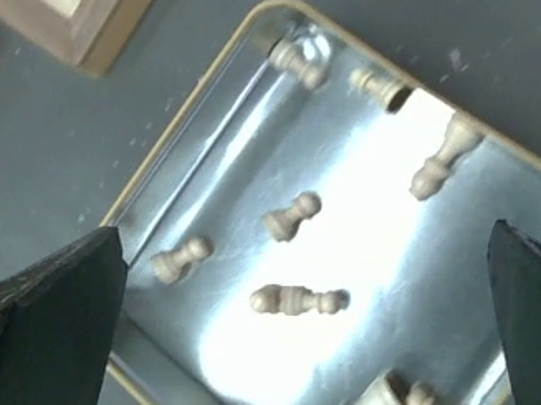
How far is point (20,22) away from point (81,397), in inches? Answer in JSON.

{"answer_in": 11.6}

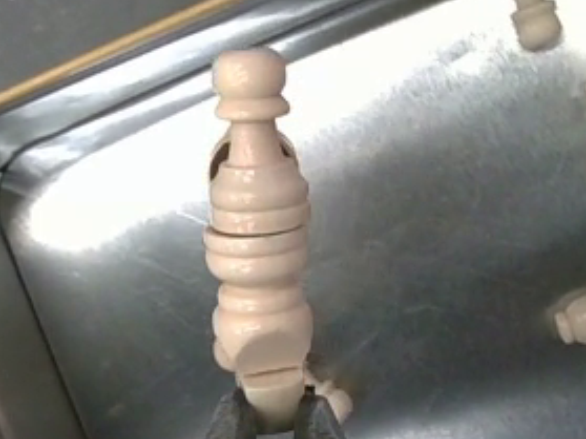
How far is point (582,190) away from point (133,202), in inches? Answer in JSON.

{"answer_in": 4.9}

